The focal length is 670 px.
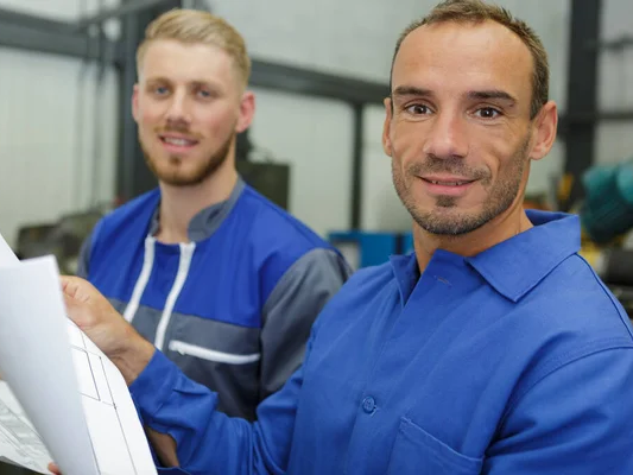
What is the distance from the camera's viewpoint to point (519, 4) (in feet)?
15.9

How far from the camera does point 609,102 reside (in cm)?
583

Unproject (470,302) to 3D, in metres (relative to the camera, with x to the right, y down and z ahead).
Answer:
(0.18, 0.07, 0.77)

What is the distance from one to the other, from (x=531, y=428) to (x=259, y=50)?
12.9 feet

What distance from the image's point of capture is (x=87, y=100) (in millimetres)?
3699

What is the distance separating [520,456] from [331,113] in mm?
4325

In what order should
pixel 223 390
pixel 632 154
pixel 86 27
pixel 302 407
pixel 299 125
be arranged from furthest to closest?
pixel 632 154 → pixel 299 125 → pixel 86 27 → pixel 223 390 → pixel 302 407

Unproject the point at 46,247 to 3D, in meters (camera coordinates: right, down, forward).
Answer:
(-1.20, 0.04, 2.95)

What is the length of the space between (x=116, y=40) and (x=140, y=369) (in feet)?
10.9

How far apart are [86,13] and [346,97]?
75.4 inches

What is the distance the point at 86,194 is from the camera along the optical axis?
12.3ft

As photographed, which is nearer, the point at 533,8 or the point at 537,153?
the point at 537,153

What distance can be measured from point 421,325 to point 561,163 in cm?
567

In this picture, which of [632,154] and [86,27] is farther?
[632,154]

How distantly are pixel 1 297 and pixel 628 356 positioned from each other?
0.57 metres

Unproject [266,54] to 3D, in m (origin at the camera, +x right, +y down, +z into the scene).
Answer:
(-0.32, -1.20, 4.33)

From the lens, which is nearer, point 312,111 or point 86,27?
point 86,27

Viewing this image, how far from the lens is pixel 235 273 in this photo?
1188mm

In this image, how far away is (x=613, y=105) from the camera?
5817 millimetres

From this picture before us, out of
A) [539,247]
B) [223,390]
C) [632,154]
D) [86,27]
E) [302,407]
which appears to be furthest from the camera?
[632,154]

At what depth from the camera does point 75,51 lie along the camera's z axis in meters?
3.61

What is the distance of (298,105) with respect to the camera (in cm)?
455

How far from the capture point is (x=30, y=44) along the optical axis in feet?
11.1
